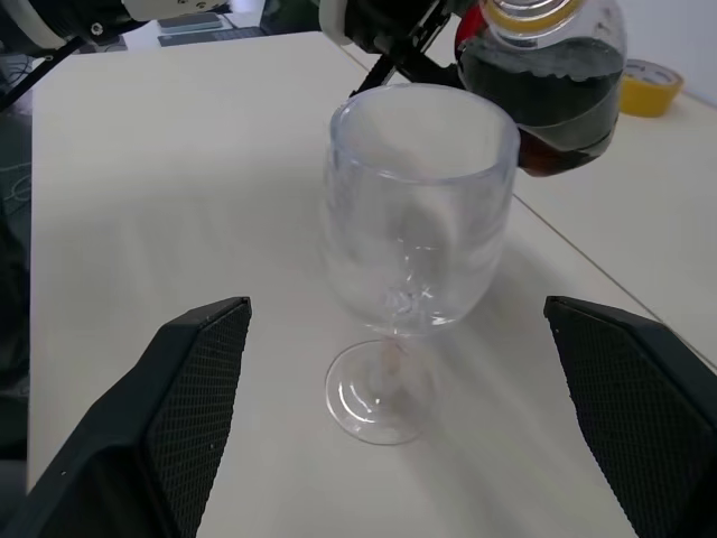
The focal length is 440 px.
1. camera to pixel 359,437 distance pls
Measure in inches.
Depth: 9.3 in.
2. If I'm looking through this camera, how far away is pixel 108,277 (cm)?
30.5 cm.
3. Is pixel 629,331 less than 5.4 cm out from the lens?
No.
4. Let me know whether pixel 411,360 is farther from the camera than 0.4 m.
No.
